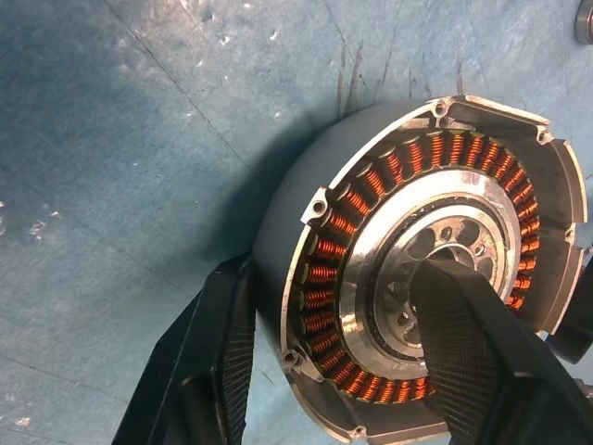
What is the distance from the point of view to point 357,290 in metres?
0.10

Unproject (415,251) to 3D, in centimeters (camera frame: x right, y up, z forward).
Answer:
(3.4, -0.8, 10.0)

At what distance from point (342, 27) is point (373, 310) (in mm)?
77

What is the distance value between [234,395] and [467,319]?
4.8 cm

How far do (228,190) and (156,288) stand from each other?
34 millimetres

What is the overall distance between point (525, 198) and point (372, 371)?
0.07m

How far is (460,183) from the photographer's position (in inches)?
3.98

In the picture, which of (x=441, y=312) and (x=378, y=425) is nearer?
(x=441, y=312)

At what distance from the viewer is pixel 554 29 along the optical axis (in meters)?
0.14

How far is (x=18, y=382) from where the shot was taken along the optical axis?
0.09 m

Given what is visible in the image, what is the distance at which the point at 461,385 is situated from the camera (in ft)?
0.24

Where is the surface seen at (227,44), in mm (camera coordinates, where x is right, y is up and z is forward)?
(-15, 41, 84)

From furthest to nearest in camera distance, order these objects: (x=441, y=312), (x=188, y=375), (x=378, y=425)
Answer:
(x=378, y=425) > (x=441, y=312) > (x=188, y=375)

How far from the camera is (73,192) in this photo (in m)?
0.08

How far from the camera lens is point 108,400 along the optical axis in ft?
0.36

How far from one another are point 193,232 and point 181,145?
0.02 meters

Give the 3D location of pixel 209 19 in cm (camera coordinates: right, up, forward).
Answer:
(-1.8, 4.5, 8.0)

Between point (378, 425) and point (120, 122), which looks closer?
point (120, 122)

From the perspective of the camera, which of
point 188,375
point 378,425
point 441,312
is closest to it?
point 188,375

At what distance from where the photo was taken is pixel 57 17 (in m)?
0.07

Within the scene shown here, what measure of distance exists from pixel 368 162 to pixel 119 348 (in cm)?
8.6

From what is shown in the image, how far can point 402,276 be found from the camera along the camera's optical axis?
0.10 metres

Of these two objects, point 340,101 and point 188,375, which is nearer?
point 188,375
